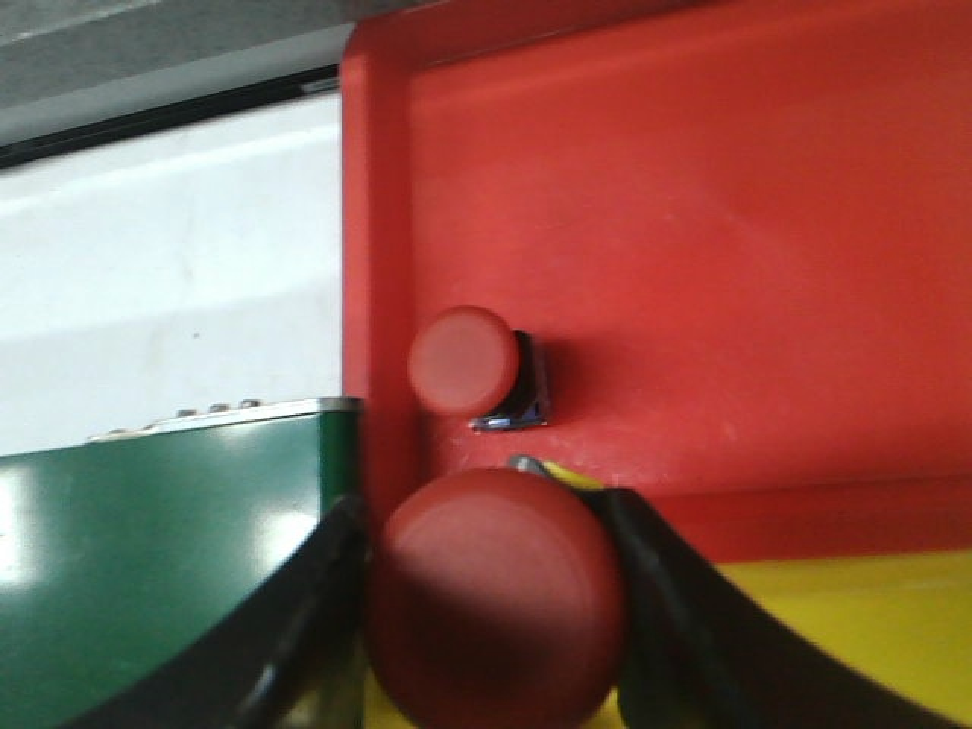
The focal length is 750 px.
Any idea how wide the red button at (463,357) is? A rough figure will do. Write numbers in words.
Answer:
Thirty-seven millimetres
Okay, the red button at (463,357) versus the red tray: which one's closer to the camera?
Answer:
The red button
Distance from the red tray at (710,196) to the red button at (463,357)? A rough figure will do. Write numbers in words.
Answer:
One hundred thirty-six millimetres
